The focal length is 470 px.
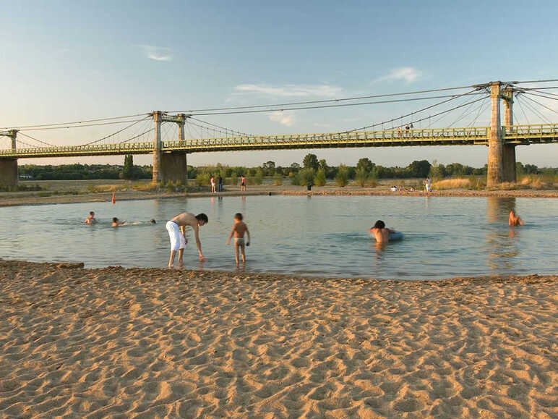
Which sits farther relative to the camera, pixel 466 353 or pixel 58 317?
pixel 58 317

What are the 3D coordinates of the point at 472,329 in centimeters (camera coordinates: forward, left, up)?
(595, -243, -151)

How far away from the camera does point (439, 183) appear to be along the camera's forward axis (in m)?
53.8

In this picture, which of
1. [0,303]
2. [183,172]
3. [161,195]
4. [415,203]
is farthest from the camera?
[183,172]

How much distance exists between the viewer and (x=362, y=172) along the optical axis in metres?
63.6

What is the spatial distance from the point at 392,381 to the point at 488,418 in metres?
0.93

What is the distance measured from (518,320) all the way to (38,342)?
6073mm

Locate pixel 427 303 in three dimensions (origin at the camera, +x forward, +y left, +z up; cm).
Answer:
(730, -229, -145)

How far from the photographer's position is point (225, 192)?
4972 centimetres

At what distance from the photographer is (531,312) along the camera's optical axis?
665 centimetres

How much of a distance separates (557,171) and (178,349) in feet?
246

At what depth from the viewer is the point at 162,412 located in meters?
4.00

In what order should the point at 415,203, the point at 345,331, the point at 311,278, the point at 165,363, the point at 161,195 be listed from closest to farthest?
the point at 165,363
the point at 345,331
the point at 311,278
the point at 415,203
the point at 161,195

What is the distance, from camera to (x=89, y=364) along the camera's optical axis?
16.5ft

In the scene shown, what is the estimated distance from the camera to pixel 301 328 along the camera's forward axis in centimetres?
613

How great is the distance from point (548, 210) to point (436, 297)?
911 inches

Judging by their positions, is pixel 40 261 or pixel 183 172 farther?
pixel 183 172

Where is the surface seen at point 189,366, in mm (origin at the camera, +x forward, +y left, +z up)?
(4945, 939, -1637)

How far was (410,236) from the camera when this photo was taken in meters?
17.3

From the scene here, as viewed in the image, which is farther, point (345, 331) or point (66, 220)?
point (66, 220)

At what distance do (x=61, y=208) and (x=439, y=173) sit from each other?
57366 millimetres

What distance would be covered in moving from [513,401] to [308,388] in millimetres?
1780

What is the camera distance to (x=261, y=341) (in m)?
5.66
